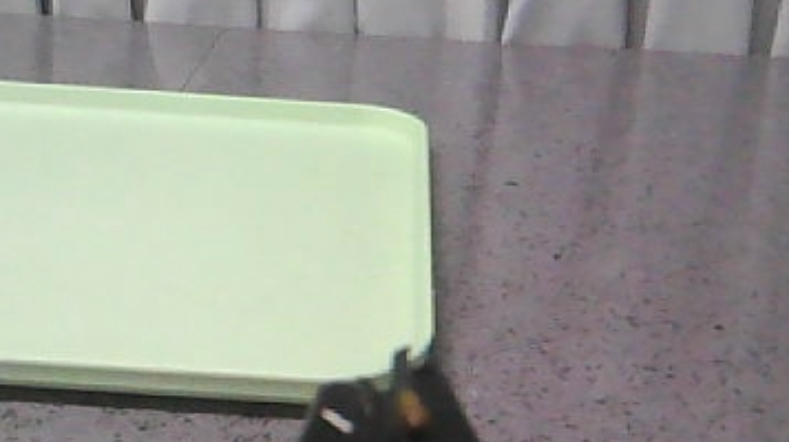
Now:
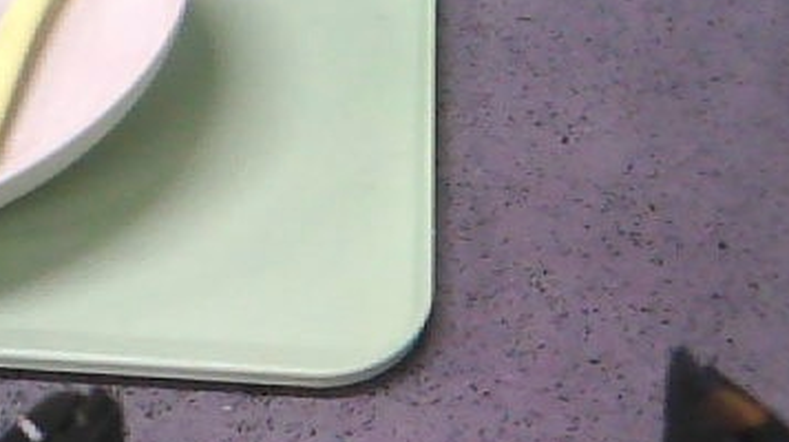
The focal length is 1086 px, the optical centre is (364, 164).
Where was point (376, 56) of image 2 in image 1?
[374, 199]
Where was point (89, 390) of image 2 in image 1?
[84, 409]
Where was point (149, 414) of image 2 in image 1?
[142, 428]
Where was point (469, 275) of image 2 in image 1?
[469, 340]
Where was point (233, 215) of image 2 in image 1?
[234, 292]
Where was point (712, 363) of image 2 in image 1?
[721, 405]
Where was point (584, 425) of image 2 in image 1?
out of view
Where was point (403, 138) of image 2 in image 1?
[401, 248]
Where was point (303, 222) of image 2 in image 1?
[304, 299]
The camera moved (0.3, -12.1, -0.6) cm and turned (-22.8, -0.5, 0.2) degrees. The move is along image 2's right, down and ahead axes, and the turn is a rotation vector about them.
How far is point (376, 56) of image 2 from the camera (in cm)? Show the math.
In image 1: (374, 199)
Lens distortion: small
Corrected for the turn = (374, 199) rotated by (22.8, 0.5, -0.2) degrees = (384, -252)
Disparity in y = -252 − 56 = -308 px
Pixels from centre = -252 − 164 = -416 px
Depth = (focal length × move down − pixels from centre × move ahead) / disparity = (1086 × (-12.1) − (-416) × (-0.6)) / (-308) = (-13140.6 − 249.6) / (-308) = -13390.2 / (-308) = 43.5 cm
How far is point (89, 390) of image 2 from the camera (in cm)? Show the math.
In image 1: (84, 409)
Lens distortion: small
Corrected for the turn = (84, 409) rotated by (22.8, 0.5, -0.2) degrees = (97, -28)
Disparity in y = -28 − 390 = -418 px
Pixels from centre = -28 − 164 = -192 px
Depth = (focal length × move down − pixels from centre × move ahead) / disparity = (1086 × (-12.1) − (-192) × (-0.6)) / (-418) = (-13140.6 − 115.2) / (-418) = -13255.8 / (-418) = 31.7 cm
